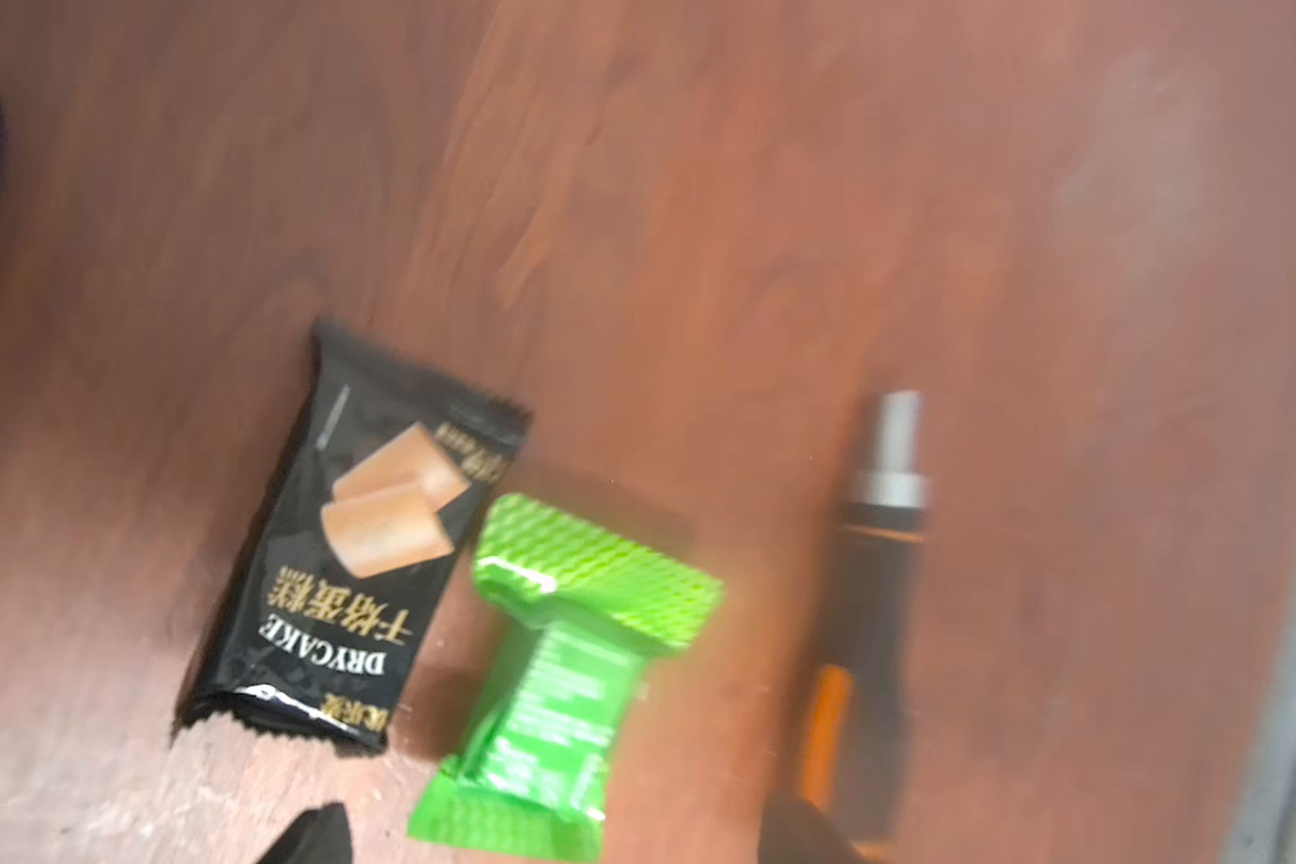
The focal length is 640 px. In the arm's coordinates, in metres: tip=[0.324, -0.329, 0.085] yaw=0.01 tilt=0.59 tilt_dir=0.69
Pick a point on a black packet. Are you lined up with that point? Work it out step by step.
Black packet: pixel (367, 529)
Going straight down, the gripper lands at: (430, 642)
Offset right in the picture ≈ -0.017 m
Offset up in the picture ≈ 0.031 m
Picture right, in the arm's axes = (cos(yaw), sin(yaw)) = (cos(0.01), sin(0.01)) = (1.000, 0.010)
Picture up, in the arm's axes = (-sin(yaw), cos(yaw)) = (-0.010, 1.000)
Move = offset right × picture right + offset up × picture up = -0.017 × (1.000, 0.010) + 0.031 × (-0.010, 1.000) = (-0.017, 0.031) m
New position = tip + move = (0.324, -0.329) + (-0.017, 0.031) = (0.307, -0.298) m
Distance to move = √((-0.017)² + 0.031²) = 0.035 m
Lined up (within 0.02 m)? 0.035 ≥ 0.02, so no
